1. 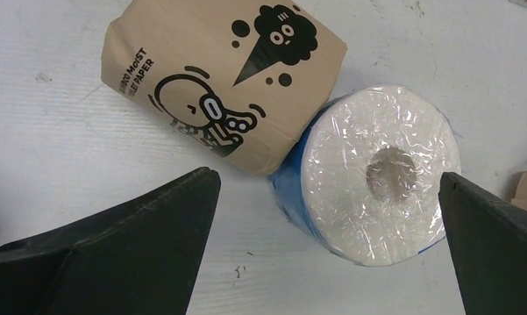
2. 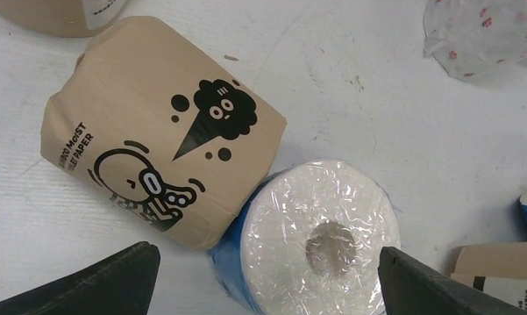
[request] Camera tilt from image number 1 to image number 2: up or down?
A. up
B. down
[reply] A
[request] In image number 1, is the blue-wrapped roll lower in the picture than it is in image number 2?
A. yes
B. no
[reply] B
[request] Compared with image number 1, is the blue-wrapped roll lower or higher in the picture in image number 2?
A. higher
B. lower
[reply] B
